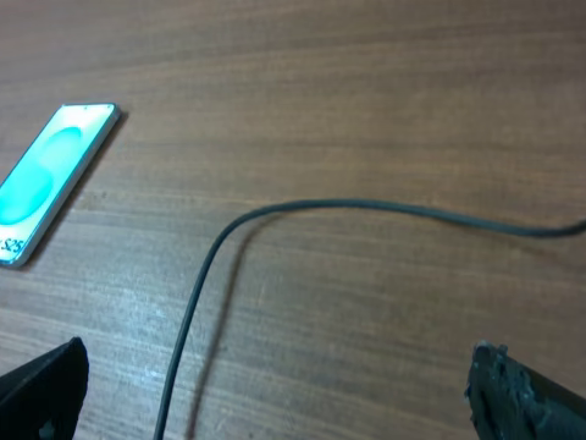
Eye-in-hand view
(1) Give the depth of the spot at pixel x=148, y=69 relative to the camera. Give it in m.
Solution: 0.343 m
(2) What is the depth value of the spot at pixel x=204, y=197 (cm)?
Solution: 24.6 cm
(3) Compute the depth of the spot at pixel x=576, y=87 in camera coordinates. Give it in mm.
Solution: 223 mm
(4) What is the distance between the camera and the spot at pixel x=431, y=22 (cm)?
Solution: 28.3 cm
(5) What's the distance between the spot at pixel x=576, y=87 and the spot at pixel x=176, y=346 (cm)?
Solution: 25.6 cm
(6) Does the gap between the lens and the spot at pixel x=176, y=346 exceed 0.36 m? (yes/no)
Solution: No
